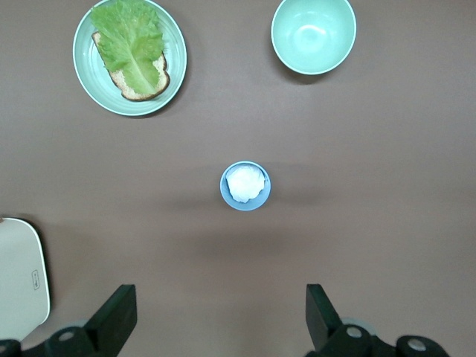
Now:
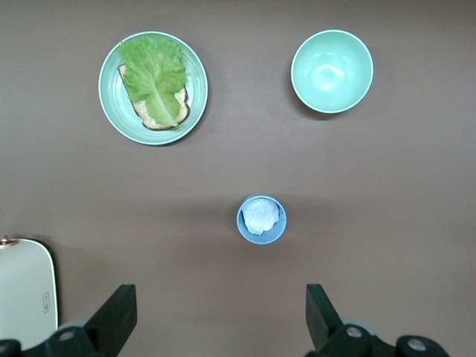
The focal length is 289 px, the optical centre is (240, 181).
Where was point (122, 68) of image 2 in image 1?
[96, 36]
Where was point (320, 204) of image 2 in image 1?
[307, 171]
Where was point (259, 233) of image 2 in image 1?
[245, 201]
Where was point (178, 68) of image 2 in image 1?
[154, 33]
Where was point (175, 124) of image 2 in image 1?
[155, 93]
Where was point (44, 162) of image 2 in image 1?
[23, 139]
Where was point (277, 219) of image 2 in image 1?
[262, 187]
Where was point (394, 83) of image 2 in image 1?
[379, 43]
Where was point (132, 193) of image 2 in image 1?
[115, 168]
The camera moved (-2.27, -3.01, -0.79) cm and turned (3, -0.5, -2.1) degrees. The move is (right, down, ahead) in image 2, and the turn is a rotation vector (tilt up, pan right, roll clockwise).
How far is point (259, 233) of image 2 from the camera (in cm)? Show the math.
Match in image 1: (245, 201)
Lens distortion: small
Corrected for the turn = (245, 201) rotated by (-3, 0.5, 2.1) degrees = (247, 216)
Disparity in y = 216 - 233 = -17 px
Pixels from centre = 216 - 181 = 35 px
Depth = (focal length * move down - pixels from centre * move ahead) / disparity = (289 * (-3.01) - 35 * (-0.79)) / (-17) = (-869.89 - (-27.65)) / (-17) = -842.24 / (-17) = 49.5 cm
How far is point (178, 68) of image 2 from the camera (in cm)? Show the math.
Match in image 1: (154, 33)
Lens distortion: small
Corrected for the turn = (154, 33) rotated by (-3, 0.5, 2.1) degrees = (164, 49)
Disparity in y = 49 - 68 = -19 px
Pixels from centre = 49 - 181 = -132 px
Depth = (focal length * move down - pixels from centre * move ahead) / disparity = (289 * (-3.01) - (-132) * (-0.79)) / (-19) = (-869.89 - 104.28) / (-19) = -974.17 / (-19) = 51.3 cm
